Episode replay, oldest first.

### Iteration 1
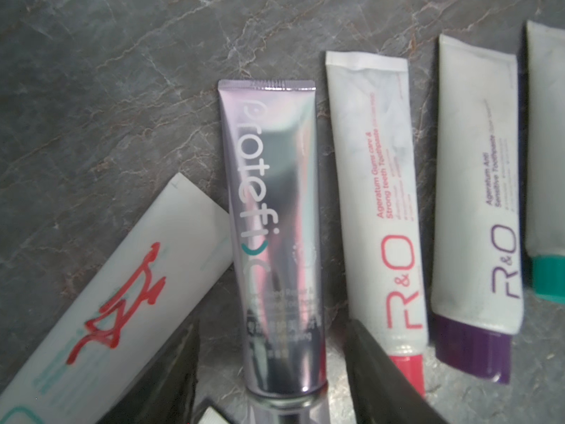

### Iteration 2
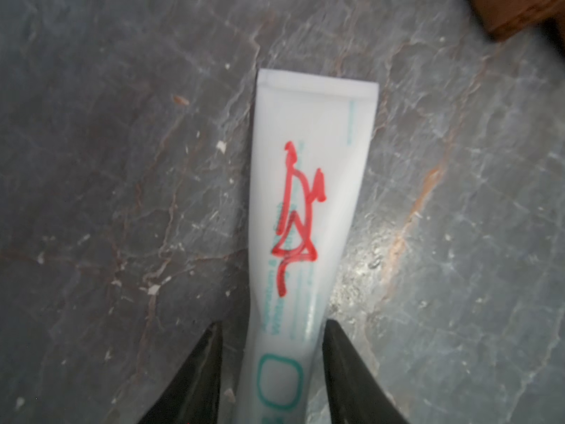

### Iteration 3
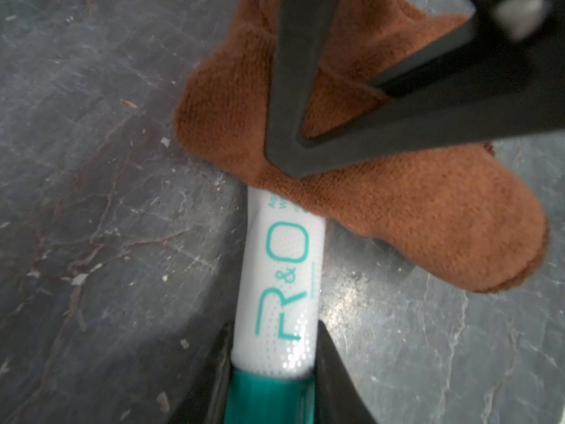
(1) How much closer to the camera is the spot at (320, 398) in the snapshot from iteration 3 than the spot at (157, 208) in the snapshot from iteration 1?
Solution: 4.1 centimetres.
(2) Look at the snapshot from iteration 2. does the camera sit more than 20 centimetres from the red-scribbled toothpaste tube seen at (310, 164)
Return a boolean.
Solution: False
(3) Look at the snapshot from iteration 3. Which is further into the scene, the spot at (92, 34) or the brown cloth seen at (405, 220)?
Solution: The spot at (92, 34).
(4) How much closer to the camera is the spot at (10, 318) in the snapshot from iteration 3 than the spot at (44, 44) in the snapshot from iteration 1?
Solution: 3.3 centimetres.
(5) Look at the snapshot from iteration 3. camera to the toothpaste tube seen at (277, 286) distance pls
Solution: 7.9 centimetres.
